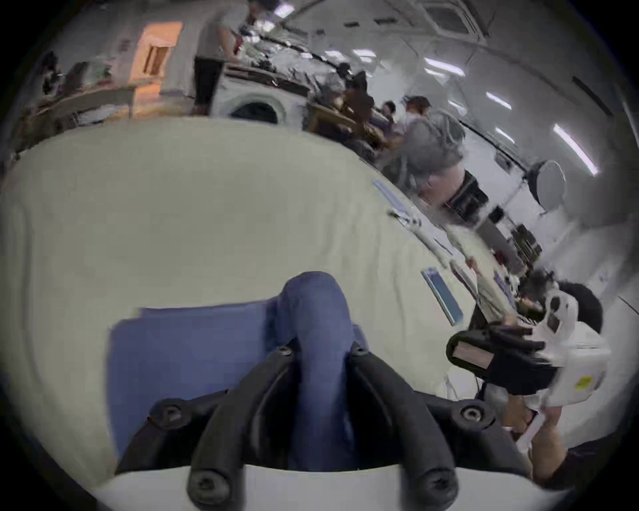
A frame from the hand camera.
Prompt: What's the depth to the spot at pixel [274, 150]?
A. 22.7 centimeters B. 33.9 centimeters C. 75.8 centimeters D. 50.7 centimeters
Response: D

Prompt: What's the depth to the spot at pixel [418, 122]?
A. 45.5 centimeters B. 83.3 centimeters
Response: B

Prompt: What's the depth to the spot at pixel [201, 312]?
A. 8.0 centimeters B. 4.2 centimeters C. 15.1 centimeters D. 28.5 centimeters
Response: C

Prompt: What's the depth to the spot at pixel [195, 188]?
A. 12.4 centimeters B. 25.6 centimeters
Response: B

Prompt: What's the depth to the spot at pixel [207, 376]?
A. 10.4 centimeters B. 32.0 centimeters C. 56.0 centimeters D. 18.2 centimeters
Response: A

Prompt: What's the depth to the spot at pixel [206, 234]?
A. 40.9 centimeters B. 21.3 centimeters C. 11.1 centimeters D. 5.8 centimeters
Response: B

